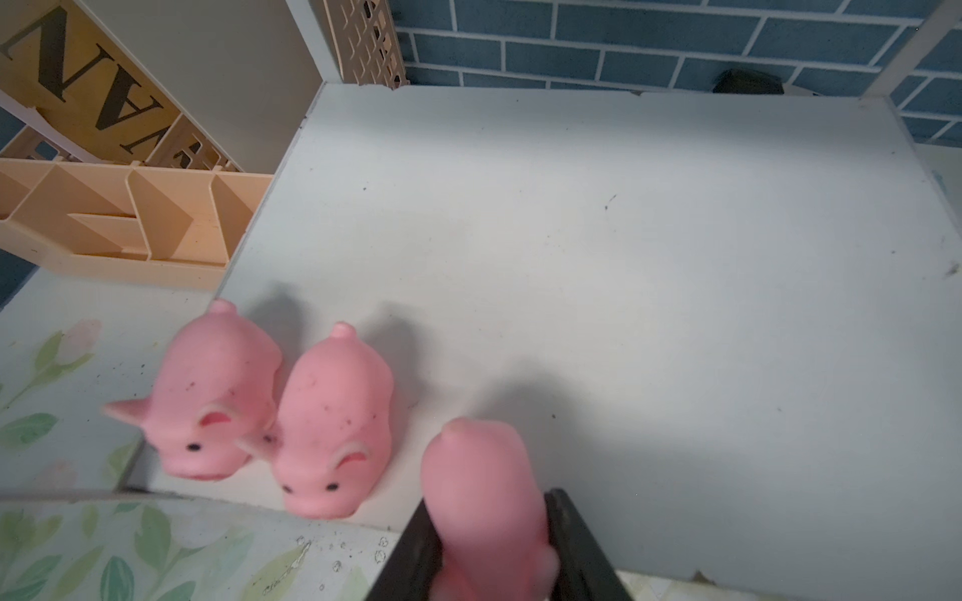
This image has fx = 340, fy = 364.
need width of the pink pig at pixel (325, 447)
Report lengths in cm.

3.4cm

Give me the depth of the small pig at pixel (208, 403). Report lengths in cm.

9.2cm

